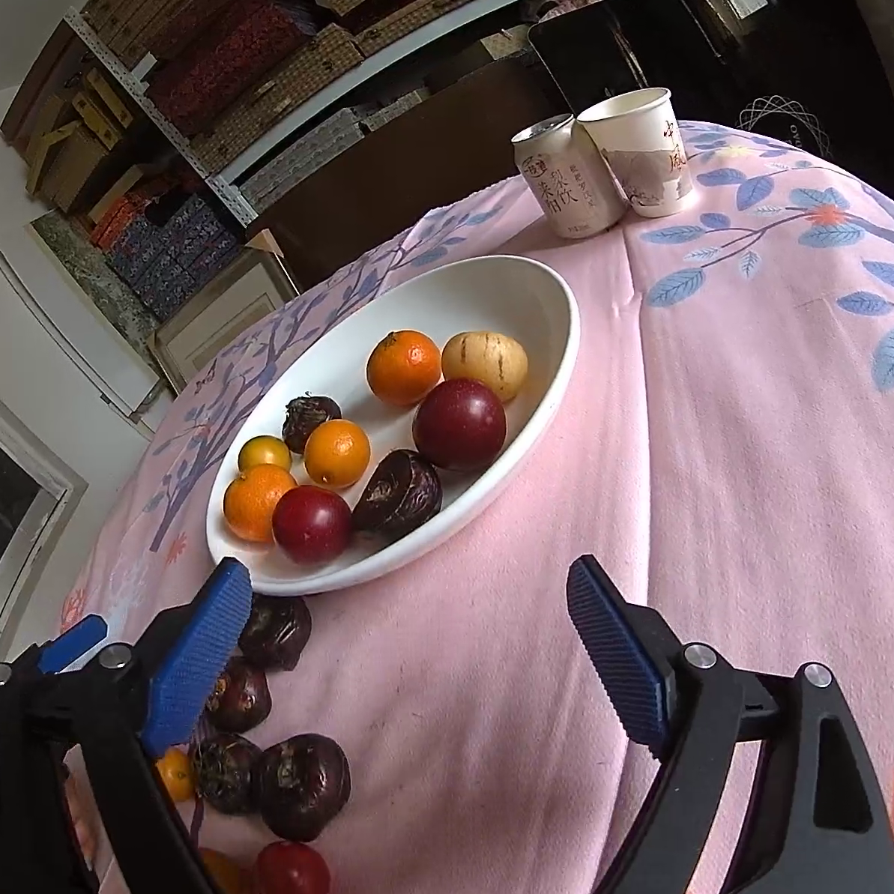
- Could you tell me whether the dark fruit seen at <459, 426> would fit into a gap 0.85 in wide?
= Nope.
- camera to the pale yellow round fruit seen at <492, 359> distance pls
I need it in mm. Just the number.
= 203
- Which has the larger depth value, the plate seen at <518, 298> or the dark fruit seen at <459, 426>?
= plate
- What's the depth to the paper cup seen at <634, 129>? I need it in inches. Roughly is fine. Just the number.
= 9
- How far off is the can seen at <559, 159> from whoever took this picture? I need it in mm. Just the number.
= 271
